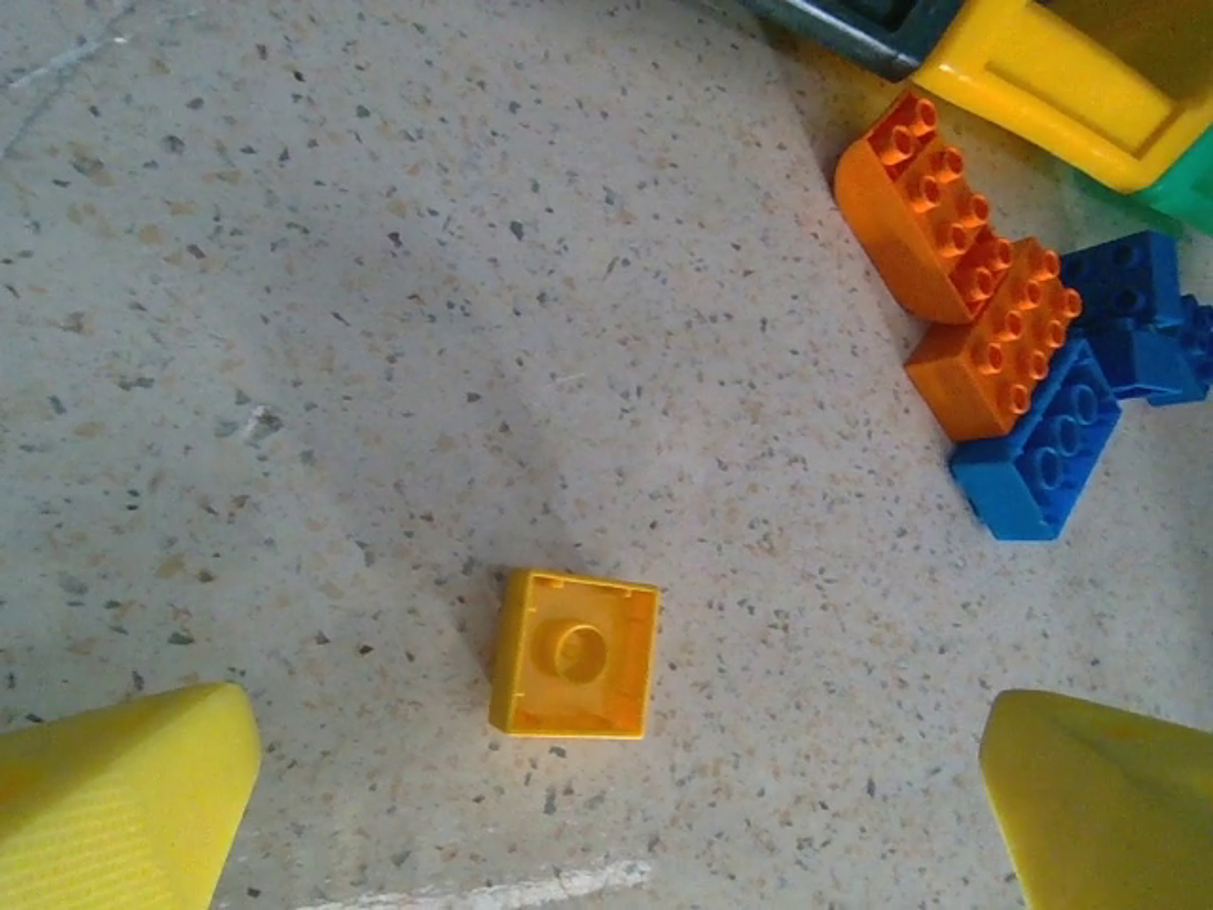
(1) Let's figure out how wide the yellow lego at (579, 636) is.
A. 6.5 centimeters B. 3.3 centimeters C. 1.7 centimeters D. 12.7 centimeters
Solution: B
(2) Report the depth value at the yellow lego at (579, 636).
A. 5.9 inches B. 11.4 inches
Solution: A
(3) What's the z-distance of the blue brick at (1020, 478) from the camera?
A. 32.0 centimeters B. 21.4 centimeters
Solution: B
